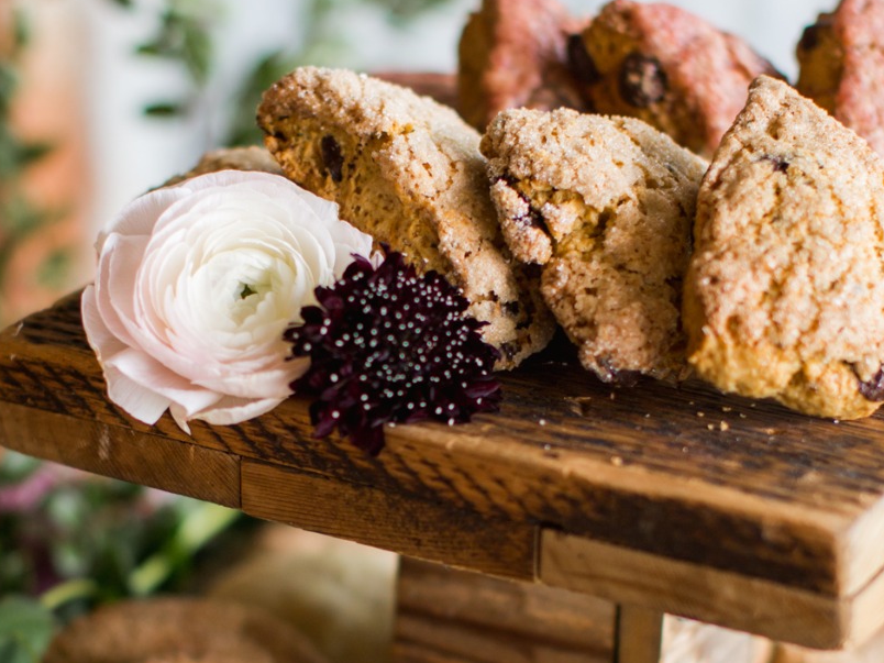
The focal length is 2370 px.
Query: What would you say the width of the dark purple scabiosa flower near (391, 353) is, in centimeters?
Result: 4.7 cm
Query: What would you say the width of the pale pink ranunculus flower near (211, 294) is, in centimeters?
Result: 6.5 cm
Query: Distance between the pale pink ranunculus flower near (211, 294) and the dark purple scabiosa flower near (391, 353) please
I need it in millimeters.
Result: 43 mm
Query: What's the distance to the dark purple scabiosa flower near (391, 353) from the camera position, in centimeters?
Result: 52.8 cm
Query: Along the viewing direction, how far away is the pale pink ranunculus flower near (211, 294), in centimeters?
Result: 53.4 cm
